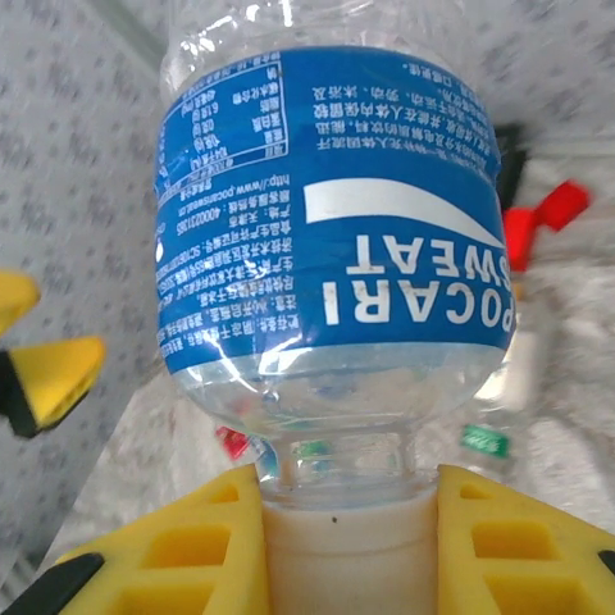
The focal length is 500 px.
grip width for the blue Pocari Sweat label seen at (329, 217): 0.056 metres
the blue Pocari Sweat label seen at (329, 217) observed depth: 0.068 metres
